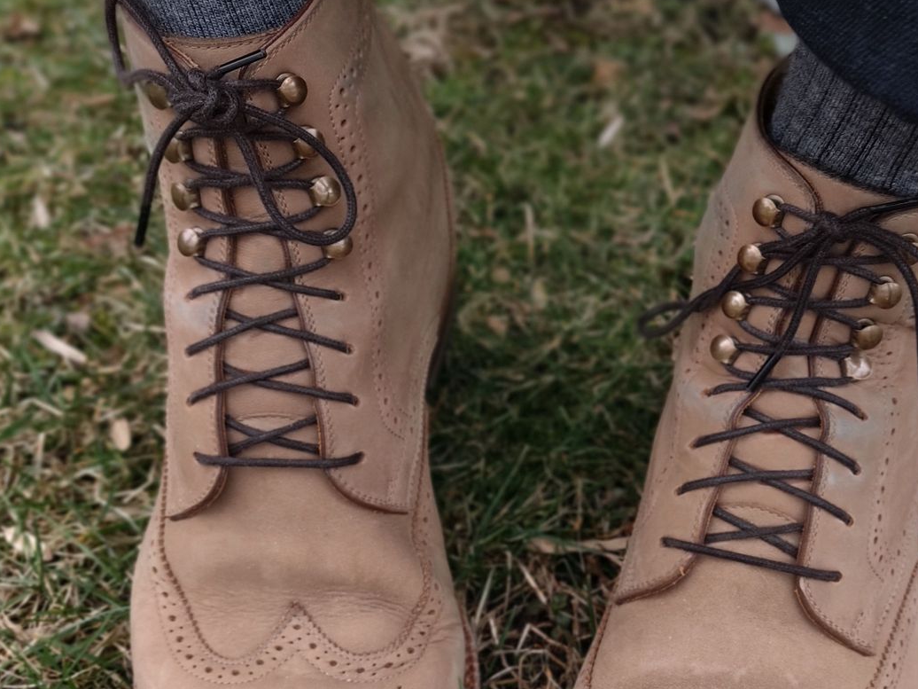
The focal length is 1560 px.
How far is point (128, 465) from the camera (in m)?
0.676
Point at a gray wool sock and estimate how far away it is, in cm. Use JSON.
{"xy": [873, 138], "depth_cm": 48.6}
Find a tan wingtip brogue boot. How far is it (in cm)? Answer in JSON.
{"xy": [297, 486], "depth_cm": 53.5}
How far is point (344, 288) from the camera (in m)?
0.539
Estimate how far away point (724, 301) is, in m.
0.526
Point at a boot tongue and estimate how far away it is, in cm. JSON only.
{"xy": [254, 262], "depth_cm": 53.0}
